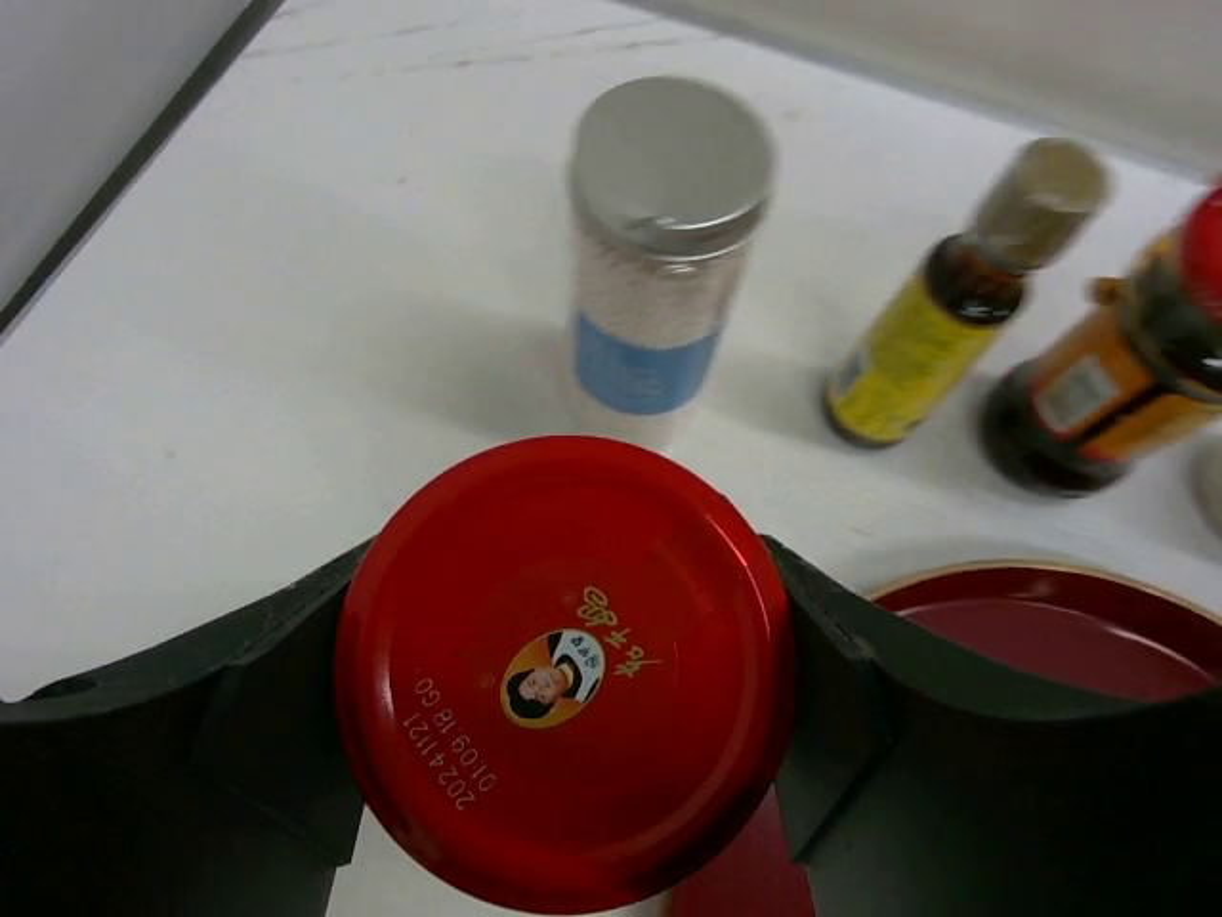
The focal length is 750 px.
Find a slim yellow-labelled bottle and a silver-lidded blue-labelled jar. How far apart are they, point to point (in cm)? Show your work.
Slim yellow-labelled bottle: pixel (917, 344), depth ≈ 26.9 cm
Silver-lidded blue-labelled jar: pixel (659, 249), depth ≈ 20.5 cm
Gap across the image ≈ 10.0 cm
Depth gap = 26.9 − 20.5 = 6.4 cm
Total distance = √(gap across the image² + depth gap²) = √(10.0² + 6.4²) = 11.9 cm
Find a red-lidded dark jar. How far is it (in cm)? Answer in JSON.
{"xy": [564, 669], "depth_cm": 10.3}
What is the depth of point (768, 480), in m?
0.333
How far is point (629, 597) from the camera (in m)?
0.107
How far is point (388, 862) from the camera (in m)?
0.270
